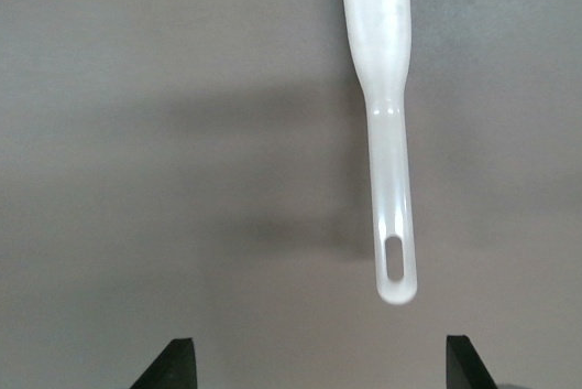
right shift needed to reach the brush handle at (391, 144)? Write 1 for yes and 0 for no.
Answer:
1
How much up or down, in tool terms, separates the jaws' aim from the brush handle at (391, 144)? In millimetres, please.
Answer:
up: 75 mm
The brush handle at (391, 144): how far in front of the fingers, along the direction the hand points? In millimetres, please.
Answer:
about 114 mm
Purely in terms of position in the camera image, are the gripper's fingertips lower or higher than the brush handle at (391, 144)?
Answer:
lower
